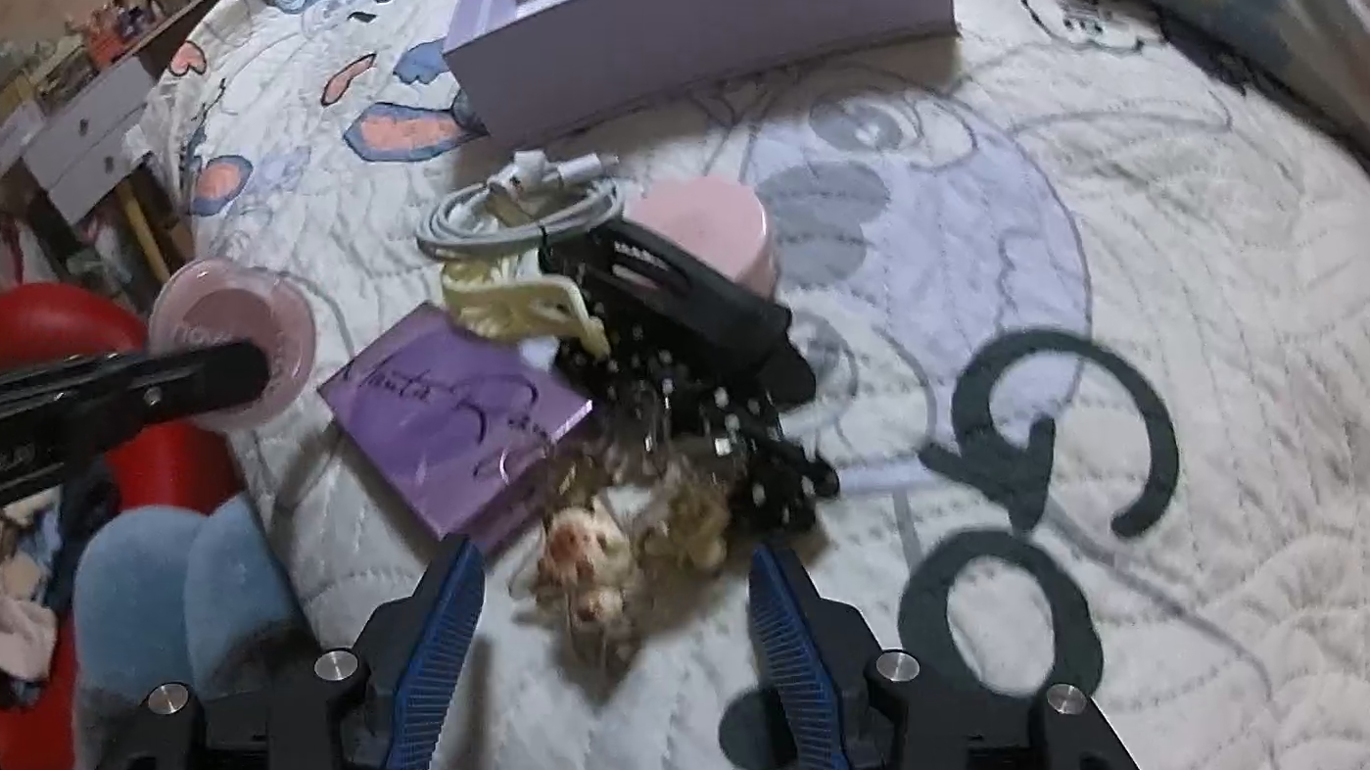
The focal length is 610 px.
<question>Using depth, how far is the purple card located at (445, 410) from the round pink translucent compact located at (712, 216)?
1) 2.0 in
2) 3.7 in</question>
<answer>2)</answer>
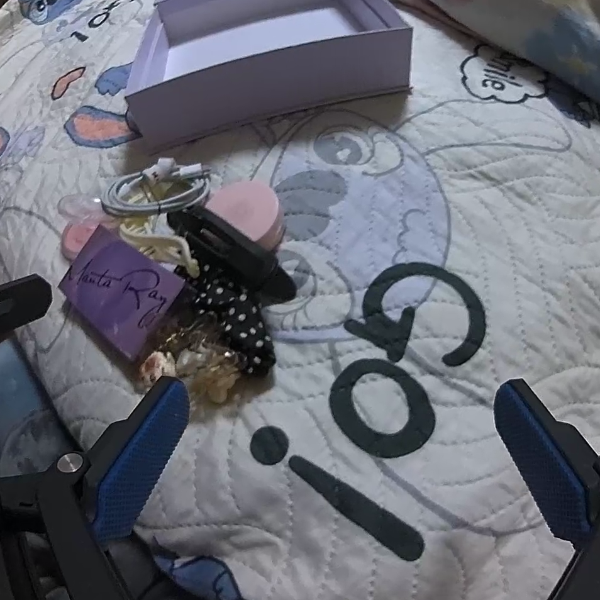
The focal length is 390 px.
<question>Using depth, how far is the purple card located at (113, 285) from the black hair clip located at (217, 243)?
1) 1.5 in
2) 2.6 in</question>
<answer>2)</answer>
